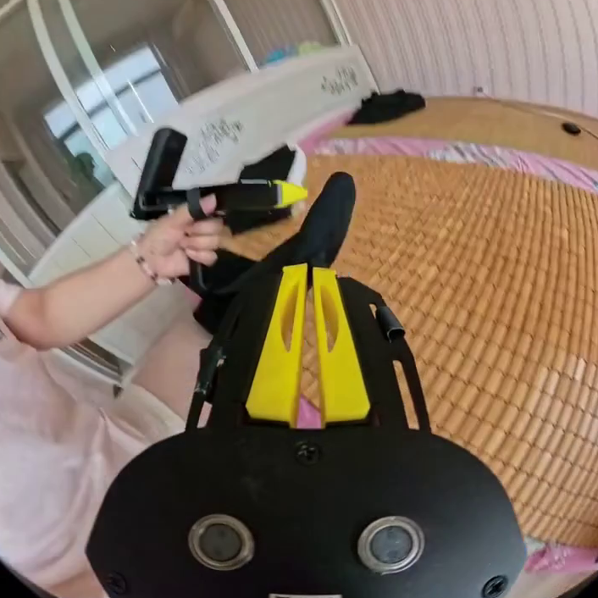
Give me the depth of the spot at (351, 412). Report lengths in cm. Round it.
Approximately 6 cm.
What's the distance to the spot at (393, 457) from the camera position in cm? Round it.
Approximately 5 cm.
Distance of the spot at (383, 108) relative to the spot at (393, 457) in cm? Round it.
Approximately 174 cm.
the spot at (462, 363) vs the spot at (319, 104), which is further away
The spot at (319, 104).
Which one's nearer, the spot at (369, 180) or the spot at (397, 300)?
The spot at (397, 300).
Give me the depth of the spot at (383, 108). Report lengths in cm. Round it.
Approximately 115 cm.
